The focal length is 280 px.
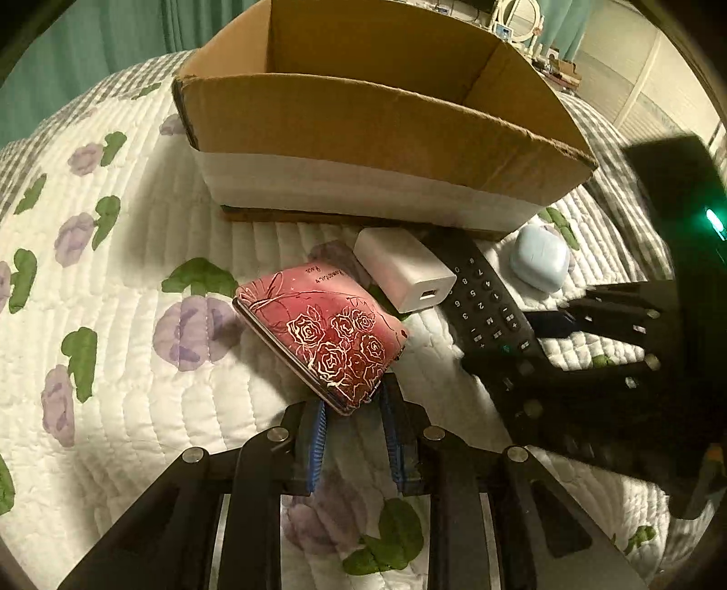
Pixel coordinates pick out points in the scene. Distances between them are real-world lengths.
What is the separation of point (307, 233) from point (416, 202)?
0.218ft

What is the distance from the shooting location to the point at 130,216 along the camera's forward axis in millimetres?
136

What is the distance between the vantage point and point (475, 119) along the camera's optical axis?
0.281 feet

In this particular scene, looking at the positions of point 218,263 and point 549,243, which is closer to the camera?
point 218,263

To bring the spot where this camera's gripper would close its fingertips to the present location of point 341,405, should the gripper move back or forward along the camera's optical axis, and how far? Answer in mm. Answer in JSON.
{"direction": "back", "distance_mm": 32}

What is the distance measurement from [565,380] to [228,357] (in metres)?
0.145

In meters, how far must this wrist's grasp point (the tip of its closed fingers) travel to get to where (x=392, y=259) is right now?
0.063

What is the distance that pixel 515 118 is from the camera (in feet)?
0.518

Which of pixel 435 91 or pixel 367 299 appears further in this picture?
pixel 435 91

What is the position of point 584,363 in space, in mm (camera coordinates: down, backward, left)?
(38, -145, -165)

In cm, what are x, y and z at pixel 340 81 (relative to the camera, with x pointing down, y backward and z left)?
(-8.1, -7.4, 0.4)

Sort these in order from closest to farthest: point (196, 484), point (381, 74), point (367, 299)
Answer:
1. point (196, 484)
2. point (367, 299)
3. point (381, 74)

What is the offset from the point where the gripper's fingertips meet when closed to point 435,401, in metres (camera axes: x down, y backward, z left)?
(0.011, -0.001, -0.042)

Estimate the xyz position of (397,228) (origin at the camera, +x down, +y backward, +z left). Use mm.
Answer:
(-48, -156, -26)

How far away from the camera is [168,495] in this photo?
0.049 metres

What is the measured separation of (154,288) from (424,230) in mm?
163

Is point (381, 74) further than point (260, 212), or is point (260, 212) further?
point (381, 74)

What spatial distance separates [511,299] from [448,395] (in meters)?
0.062

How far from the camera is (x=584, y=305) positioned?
4.61 inches

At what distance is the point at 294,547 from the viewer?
8.7 cm

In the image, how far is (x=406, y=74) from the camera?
0.201 metres

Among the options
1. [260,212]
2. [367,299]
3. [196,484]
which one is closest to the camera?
[196,484]

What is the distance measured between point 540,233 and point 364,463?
0.637 feet

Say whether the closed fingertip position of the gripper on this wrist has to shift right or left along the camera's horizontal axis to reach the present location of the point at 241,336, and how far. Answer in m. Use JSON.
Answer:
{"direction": "left", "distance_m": 0.051}

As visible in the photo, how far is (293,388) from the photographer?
11.4cm

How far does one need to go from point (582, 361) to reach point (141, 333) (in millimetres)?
272

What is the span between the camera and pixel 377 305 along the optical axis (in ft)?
0.418
